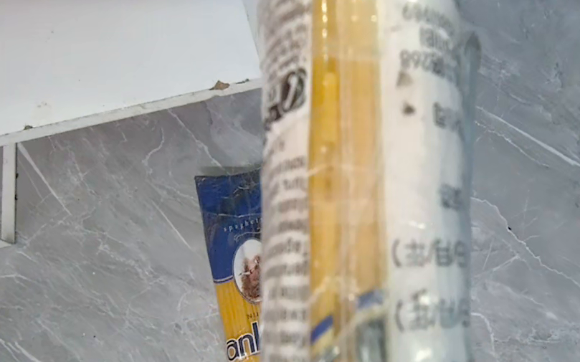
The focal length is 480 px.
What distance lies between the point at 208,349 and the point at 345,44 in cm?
42.9

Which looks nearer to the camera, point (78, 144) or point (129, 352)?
point (129, 352)

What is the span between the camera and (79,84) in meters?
0.38

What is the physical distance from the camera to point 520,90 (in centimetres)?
50.8

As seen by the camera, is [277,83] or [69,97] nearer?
[277,83]

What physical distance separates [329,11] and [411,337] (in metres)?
0.04

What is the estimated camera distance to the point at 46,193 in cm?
54.2

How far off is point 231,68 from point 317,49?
1.009 feet

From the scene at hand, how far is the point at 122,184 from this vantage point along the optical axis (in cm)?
53.4

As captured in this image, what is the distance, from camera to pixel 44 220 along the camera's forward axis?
0.53 m

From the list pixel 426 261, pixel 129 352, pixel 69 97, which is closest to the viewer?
pixel 426 261

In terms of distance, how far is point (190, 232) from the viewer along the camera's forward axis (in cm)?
50.4

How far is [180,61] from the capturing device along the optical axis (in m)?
0.38

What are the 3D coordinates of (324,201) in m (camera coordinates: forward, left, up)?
(0.066, -0.005, -0.003)

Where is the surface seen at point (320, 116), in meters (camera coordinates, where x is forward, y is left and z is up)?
(0.069, -0.005, 0.009)

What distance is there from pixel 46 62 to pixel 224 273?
0.21 m

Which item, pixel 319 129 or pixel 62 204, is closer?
pixel 319 129

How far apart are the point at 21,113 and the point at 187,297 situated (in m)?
0.20

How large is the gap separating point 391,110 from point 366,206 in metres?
0.01

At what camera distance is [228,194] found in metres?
0.48

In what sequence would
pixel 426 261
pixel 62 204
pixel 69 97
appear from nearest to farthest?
pixel 426 261
pixel 69 97
pixel 62 204

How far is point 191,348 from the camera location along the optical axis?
18.18 inches

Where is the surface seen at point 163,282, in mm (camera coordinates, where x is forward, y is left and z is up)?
(489, 114, -90)
